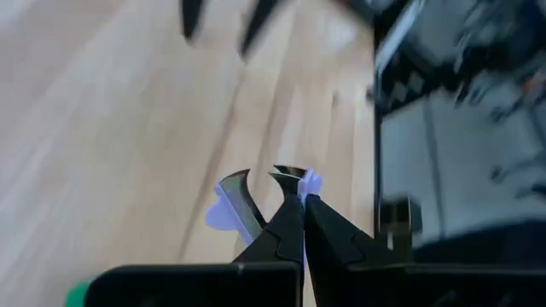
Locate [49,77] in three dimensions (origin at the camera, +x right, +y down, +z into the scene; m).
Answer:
(-0.178, -0.063, 0.216)

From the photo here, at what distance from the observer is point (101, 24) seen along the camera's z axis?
0.838 ft

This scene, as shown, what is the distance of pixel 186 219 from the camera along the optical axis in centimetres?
23.4

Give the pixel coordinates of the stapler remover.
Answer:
(243, 198)

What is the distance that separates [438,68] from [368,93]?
310 mm

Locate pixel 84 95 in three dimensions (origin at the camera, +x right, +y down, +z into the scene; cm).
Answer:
(-15.7, -5.0, 22.5)

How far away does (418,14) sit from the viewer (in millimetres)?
534

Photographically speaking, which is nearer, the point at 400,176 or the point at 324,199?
the point at 324,199

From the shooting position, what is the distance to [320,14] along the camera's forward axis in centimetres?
48.5

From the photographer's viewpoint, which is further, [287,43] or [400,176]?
[400,176]

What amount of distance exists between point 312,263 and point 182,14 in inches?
5.90

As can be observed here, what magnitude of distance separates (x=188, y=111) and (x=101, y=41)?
0.098 metres

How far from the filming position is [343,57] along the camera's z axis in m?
0.473

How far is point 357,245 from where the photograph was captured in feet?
0.218

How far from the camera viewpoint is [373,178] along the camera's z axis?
0.396 m

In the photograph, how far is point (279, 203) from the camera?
0.293m

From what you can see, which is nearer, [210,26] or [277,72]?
[210,26]

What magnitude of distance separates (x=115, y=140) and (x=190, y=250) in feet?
0.360
